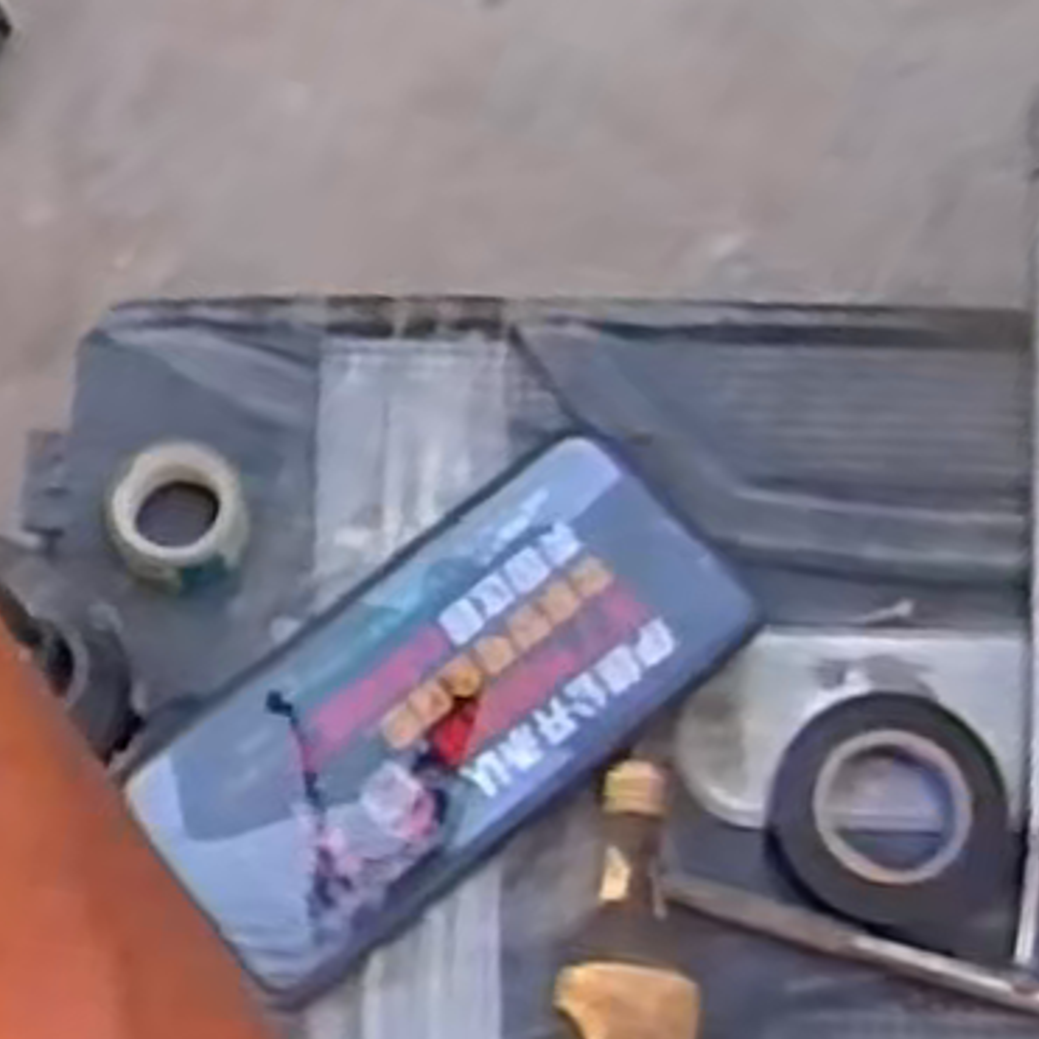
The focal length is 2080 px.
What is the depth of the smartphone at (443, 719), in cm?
53.0
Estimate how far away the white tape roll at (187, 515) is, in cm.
55.4
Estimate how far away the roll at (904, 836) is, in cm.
51.4
